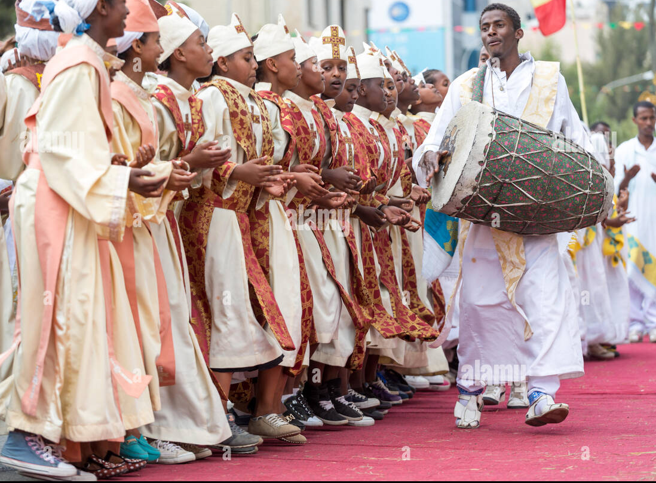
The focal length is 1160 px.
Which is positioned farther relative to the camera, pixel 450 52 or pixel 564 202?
pixel 450 52

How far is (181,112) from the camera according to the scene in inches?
220

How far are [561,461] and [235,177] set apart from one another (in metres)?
2.02

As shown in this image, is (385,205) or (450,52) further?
(450,52)

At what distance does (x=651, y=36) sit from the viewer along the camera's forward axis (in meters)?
19.9

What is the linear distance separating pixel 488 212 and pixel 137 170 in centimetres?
216

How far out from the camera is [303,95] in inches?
260

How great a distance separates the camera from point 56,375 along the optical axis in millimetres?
4448

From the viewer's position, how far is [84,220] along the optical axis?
457cm

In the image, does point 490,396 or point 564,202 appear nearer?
point 564,202

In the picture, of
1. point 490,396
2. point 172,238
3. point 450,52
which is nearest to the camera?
point 172,238

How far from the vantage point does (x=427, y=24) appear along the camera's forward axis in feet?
195

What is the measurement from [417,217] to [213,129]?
2951mm

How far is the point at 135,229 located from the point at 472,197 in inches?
72.6

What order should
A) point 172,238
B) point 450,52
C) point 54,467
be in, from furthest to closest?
point 450,52
point 172,238
point 54,467

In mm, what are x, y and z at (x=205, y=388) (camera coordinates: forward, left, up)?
(5214, 551, -664)

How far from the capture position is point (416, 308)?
766cm

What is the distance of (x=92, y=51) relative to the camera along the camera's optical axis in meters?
4.64

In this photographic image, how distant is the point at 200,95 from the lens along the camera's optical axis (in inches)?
225

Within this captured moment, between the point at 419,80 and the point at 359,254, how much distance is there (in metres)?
2.79

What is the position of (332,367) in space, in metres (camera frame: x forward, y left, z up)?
(6.77, -0.03, -0.74)

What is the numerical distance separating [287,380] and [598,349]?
4.91m
